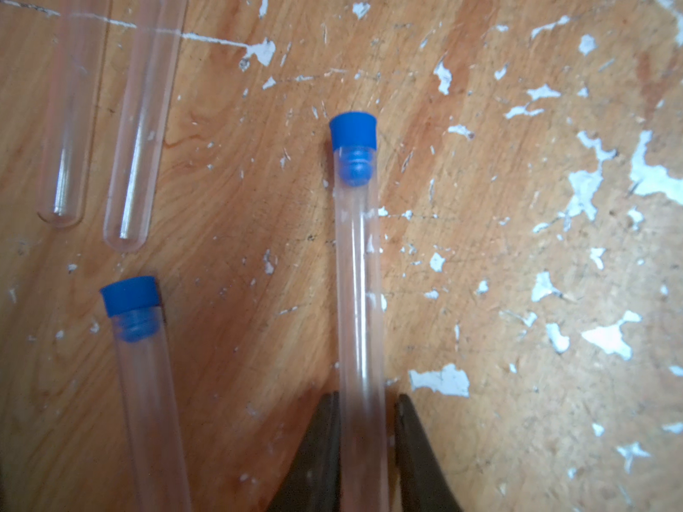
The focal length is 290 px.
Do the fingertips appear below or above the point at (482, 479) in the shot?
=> above
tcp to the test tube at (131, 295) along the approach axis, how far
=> approx. 0.9 in
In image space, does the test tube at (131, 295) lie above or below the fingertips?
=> above
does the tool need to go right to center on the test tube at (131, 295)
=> nope
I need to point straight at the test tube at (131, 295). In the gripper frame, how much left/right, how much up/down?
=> left 3.5 in, then up 1.0 in
